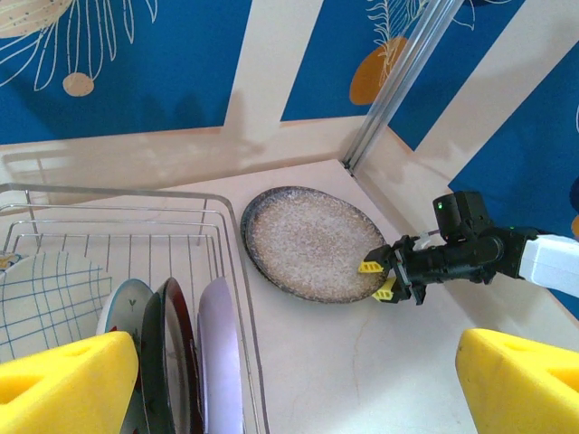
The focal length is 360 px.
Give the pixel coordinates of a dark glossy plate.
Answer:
[167, 353]

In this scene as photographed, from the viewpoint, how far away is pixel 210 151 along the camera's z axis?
68.1cm

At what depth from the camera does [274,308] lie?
1.915ft

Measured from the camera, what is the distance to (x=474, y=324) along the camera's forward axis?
2.327 feet

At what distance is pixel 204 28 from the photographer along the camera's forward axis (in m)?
0.492

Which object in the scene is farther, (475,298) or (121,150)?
(475,298)

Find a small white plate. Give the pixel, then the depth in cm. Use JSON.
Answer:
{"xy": [122, 303], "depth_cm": 33.2}

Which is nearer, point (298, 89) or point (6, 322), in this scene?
point (6, 322)

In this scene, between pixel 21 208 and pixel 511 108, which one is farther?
pixel 511 108

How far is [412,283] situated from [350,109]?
428 mm

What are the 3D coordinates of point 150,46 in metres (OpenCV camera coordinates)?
(-0.187, -0.228, 0.474)

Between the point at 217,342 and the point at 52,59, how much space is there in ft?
1.276

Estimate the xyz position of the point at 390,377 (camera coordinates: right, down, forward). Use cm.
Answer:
(16.2, 26.0, 57.1)

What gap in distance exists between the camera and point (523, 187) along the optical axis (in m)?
0.645

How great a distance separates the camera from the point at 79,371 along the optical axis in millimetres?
72

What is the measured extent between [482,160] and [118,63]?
655 mm

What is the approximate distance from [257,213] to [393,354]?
0.346 m

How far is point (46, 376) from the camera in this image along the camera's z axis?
0.070 metres

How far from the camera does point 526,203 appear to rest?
2.121 feet
